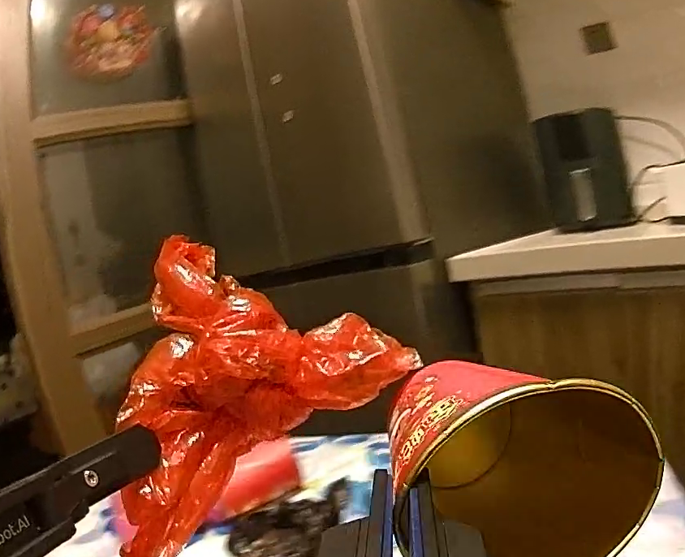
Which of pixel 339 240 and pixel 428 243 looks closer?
pixel 428 243

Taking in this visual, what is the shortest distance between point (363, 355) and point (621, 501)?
10.4 centimetres

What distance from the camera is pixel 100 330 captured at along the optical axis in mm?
1238

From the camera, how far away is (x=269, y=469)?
17.30 inches

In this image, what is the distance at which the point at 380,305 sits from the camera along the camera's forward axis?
102.2 cm

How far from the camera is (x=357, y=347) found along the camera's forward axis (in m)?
0.182

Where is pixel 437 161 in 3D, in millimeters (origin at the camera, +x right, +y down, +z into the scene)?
(195, -255, 1026)

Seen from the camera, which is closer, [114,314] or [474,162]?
[474,162]

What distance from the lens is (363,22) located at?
3.000ft

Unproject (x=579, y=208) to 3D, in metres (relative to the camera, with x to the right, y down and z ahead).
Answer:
(0.542, -0.180, 1.051)

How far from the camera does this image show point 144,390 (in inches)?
7.33

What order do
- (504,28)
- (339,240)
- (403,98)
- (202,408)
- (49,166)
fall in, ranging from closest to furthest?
(202,408), (403,98), (339,240), (49,166), (504,28)

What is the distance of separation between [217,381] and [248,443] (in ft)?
0.098

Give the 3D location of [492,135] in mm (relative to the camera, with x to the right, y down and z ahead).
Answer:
(375, -382, 1207)

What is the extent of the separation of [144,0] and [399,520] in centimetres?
180.1

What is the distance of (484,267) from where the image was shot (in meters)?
0.957

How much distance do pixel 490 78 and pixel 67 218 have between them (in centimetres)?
121.8

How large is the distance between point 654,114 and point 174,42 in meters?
1.501

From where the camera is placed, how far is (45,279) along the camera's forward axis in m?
1.148

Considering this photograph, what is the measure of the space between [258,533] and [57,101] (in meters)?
1.392

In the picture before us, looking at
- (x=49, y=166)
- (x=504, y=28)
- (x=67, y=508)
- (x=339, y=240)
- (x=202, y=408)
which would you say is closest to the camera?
(x=67, y=508)

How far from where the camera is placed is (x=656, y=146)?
3.641 ft

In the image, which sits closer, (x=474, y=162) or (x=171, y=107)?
(x=474, y=162)
